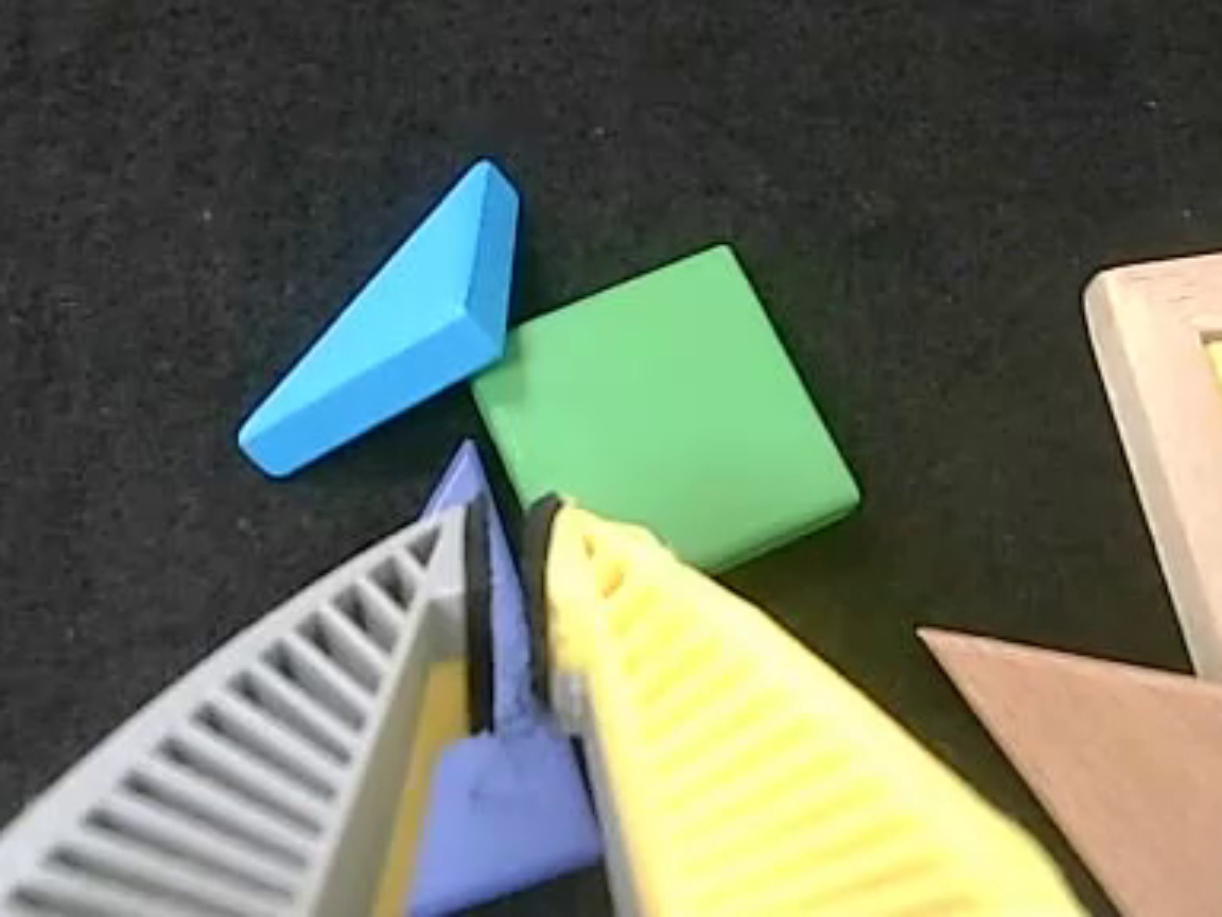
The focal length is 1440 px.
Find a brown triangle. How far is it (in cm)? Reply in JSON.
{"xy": [1105, 768], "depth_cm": 15.6}
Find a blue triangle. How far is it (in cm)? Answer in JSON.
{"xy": [386, 332], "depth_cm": 16.5}
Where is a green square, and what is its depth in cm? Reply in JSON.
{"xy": [669, 412], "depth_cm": 16.7}
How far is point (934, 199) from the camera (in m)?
0.190
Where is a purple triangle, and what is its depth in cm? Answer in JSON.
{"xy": [494, 810], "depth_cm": 14.9}
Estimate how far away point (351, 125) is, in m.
0.194
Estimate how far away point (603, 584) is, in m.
0.124
